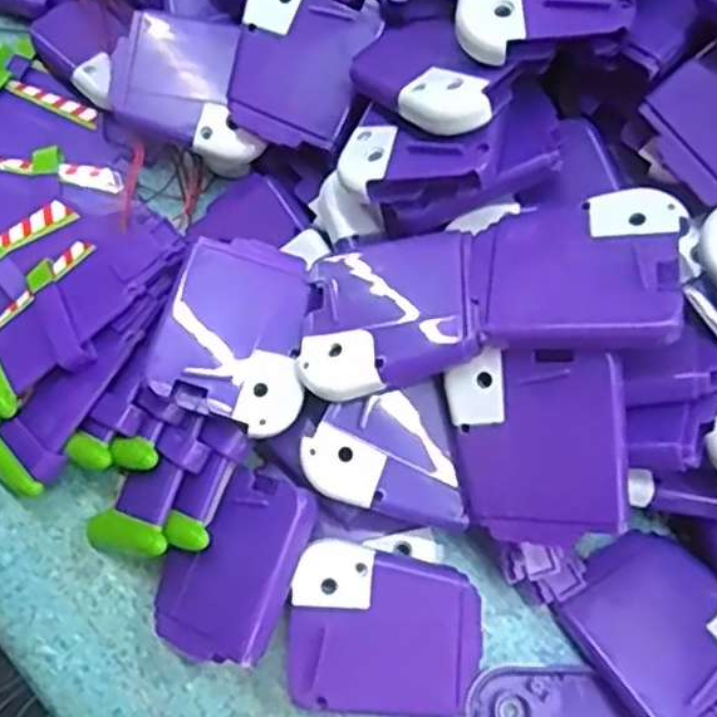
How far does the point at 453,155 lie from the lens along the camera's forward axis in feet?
0.866

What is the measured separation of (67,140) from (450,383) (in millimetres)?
191

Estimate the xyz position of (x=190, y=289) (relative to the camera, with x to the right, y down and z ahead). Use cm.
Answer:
(-5.7, -2.3, 28.2)

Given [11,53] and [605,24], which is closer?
[605,24]

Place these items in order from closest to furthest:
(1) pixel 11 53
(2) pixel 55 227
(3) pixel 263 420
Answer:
(3) pixel 263 420 → (2) pixel 55 227 → (1) pixel 11 53

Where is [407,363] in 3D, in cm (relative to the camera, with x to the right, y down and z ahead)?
(1.5, 0.1, 26.1)

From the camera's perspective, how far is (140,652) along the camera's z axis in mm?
291

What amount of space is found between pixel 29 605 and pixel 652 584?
0.210 meters

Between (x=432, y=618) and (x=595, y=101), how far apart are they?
7.05 inches

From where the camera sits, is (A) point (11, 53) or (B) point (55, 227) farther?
(A) point (11, 53)

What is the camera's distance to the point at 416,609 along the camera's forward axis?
10.98 inches

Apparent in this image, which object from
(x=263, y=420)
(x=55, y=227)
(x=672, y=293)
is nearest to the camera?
(x=672, y=293)

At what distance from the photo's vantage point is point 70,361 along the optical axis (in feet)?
0.964

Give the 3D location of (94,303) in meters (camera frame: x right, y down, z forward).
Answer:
(-0.095, -0.020, 0.301)

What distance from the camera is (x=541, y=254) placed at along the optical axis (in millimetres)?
260

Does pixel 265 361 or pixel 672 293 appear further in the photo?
pixel 265 361

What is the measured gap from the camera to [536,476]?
261 millimetres

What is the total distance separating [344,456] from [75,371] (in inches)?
3.98

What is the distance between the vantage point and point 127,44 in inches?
12.44

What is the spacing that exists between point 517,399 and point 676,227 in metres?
0.069

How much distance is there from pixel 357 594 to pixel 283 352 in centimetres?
8.2

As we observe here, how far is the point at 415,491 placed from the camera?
10.90 inches

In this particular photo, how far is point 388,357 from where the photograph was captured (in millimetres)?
262
